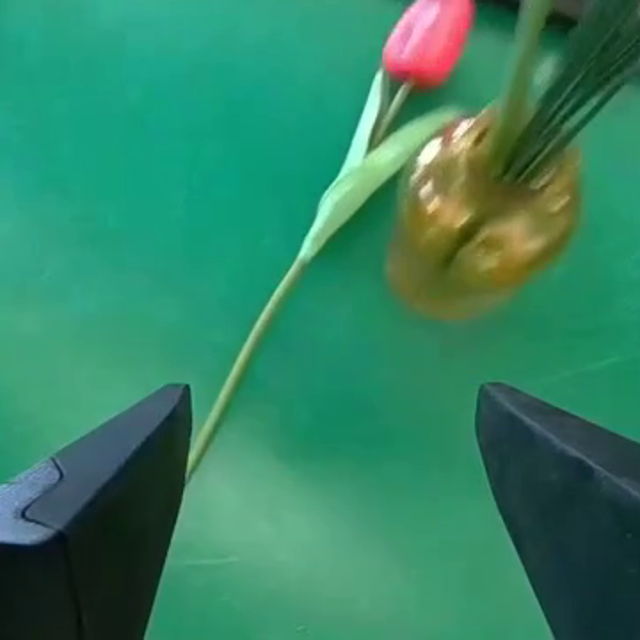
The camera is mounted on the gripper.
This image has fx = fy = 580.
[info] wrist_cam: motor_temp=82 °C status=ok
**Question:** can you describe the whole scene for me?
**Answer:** a single pinkish-red tulip with a long green stem is lying on a green surface. to its right is a shiny gold vase with green stems sticking out of it. two dark gripper fingers reach in from the bottom left and bottom right.

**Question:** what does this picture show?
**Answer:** a pinkish-red tulip lies on a green surface beside a shiny gold vase, with two dark gripper fingers in the foreground.

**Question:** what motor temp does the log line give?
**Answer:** 82 °c

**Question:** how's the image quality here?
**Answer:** it's a bit soft and blurry, especially around the vase, but bright enough to make things out.

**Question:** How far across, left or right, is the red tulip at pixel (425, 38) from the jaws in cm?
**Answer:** Right 5.2 centimeters

